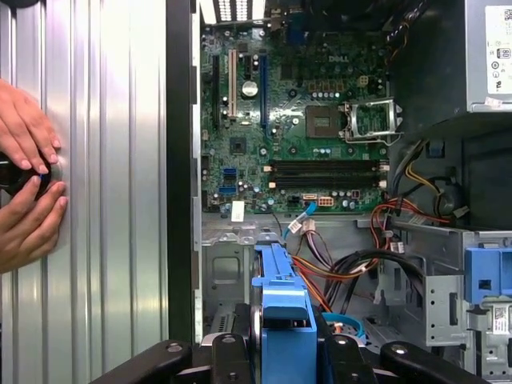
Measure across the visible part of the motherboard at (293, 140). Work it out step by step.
Physical span ≈ 22.9 cm
Endpoints: (293, 212), (295, 37)
Span in the image = √((295 − 293)² + (212 − 37)²) = 175 px
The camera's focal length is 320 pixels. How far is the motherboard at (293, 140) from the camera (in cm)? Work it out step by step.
Distance = focal length × physical span / span in the image = 320 × 22.9 / 175 = 41.9 cm
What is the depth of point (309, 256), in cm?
42.0
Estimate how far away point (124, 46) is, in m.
0.43
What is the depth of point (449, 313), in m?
0.27
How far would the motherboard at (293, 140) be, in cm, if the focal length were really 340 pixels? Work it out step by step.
Distance = focal length × physical span / span in the image = 340 × 22.9 / 175 = 44.5 cm
